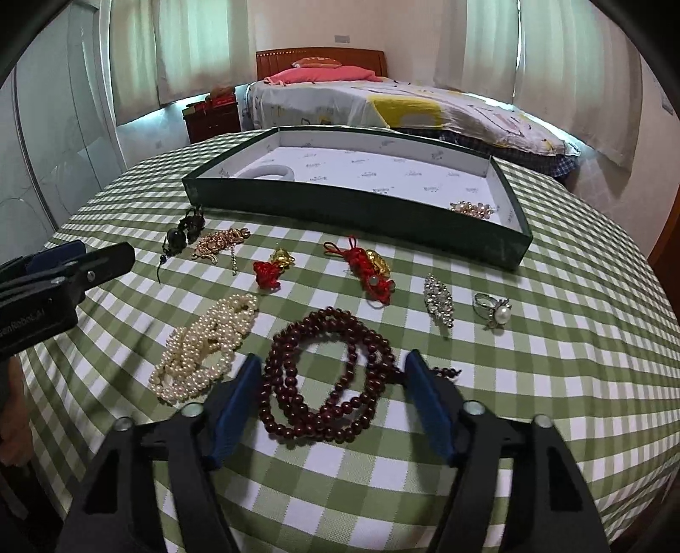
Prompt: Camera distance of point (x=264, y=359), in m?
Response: about 0.131m

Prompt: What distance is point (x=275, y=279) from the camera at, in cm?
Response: about 16.4cm

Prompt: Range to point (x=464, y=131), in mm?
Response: about 588mm

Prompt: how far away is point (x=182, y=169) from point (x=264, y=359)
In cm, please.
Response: about 40.2cm

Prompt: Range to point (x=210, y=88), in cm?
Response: about 158.0cm

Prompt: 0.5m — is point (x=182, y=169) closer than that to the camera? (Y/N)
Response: Y

